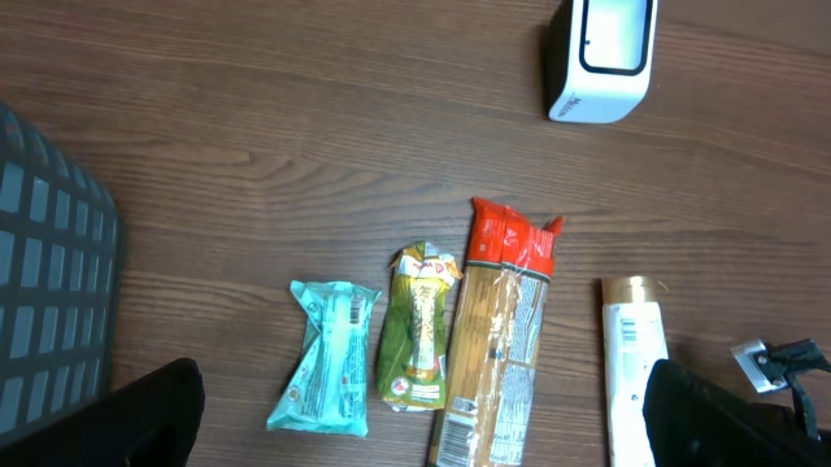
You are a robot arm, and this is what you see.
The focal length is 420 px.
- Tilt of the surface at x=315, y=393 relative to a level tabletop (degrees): 3 deg
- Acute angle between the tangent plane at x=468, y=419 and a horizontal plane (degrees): 25 deg
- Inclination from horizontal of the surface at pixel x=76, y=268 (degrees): 83 deg
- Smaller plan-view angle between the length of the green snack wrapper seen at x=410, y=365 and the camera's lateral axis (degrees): 82 deg
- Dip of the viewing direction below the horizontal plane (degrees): 76 deg
